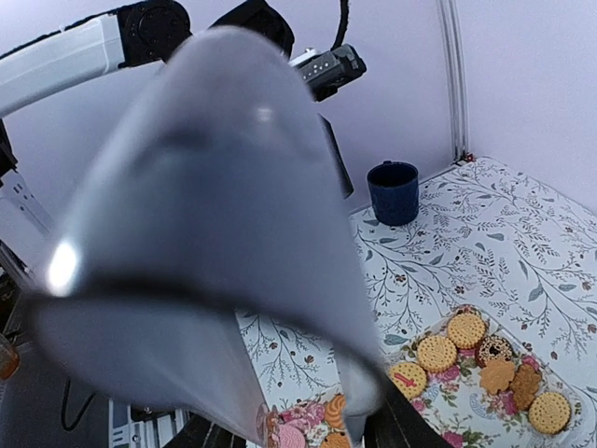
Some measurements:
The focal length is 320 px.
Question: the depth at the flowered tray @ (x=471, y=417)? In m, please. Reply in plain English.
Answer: In camera coordinates, the flowered tray @ (x=471, y=417) has a depth of 0.25m.

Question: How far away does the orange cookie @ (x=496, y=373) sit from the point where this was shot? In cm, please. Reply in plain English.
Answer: In this image, the depth of the orange cookie @ (x=496, y=373) is roughly 26cm.

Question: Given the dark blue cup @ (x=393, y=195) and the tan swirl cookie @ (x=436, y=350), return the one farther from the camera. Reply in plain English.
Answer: Between the dark blue cup @ (x=393, y=195) and the tan swirl cookie @ (x=436, y=350), the one lying at greater depth is the dark blue cup.

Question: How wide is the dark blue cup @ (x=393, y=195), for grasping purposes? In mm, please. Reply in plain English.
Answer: The width of the dark blue cup @ (x=393, y=195) is 82mm.

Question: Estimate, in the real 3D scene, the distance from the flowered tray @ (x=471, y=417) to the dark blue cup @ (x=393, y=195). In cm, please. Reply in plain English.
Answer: The straight-line distance between the flowered tray @ (x=471, y=417) and the dark blue cup @ (x=393, y=195) is 35cm.

